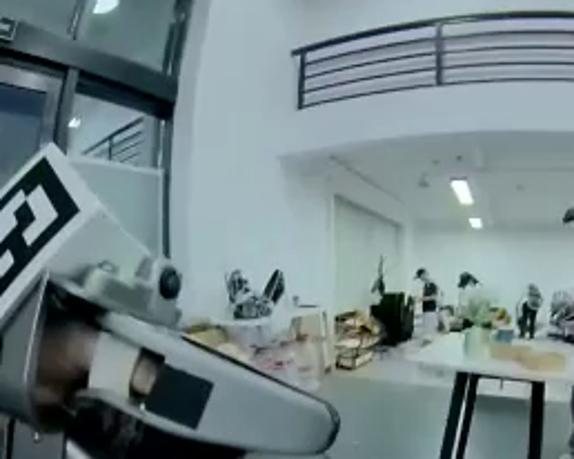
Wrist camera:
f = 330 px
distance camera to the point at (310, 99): 3.94 m
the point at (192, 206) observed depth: 2.78 m
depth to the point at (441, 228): 5.33 m
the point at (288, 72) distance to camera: 4.01 m
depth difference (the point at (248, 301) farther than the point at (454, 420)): 1.47 m
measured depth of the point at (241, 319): 2.41 m
